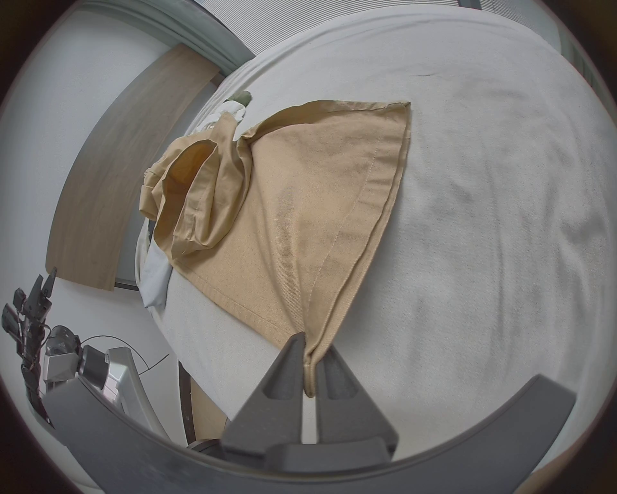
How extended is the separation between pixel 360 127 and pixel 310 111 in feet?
0.225

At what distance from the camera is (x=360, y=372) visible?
9.2cm

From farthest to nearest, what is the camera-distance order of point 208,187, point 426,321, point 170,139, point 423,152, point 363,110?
point 170,139 > point 208,187 > point 363,110 > point 423,152 > point 426,321

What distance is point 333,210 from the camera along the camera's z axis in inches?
4.53

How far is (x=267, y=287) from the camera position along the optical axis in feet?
0.437

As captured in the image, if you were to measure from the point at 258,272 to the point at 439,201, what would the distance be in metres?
0.151

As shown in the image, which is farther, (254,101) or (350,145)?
(254,101)

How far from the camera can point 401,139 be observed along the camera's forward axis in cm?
10.7

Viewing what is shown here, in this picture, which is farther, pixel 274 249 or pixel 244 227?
pixel 244 227

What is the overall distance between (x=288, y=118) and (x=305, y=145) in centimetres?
5.7

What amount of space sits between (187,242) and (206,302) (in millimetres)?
82

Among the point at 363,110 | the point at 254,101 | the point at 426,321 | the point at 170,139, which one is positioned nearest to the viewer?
the point at 426,321

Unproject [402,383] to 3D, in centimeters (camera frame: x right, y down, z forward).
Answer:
(5.9, 8.5, 7.7)

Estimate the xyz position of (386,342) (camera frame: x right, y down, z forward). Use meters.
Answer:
(0.050, 0.060, 0.090)

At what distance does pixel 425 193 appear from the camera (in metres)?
0.099

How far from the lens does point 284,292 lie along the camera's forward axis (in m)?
0.113

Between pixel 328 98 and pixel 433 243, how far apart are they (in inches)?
8.70

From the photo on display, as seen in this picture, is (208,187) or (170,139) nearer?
(208,187)

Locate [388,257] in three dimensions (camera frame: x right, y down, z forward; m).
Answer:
(0.054, 0.007, 0.104)

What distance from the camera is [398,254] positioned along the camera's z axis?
0.102m

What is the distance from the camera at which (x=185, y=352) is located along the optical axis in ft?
0.679

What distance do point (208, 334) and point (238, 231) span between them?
138 millimetres

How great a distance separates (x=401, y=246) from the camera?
0.102m
